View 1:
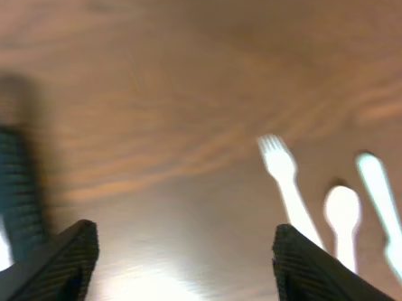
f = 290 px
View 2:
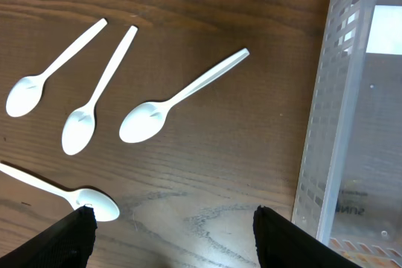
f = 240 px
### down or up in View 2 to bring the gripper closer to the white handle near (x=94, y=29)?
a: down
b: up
b

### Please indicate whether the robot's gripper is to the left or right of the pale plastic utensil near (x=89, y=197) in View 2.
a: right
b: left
a

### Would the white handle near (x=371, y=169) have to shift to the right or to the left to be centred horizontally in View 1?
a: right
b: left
b

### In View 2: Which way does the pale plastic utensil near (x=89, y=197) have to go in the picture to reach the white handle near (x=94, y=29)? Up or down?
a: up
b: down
a

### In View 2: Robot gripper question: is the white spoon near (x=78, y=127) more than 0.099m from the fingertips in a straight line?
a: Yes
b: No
a

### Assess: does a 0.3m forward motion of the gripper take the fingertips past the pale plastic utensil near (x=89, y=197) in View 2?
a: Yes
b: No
a

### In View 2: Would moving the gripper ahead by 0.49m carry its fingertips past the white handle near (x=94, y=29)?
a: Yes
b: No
a

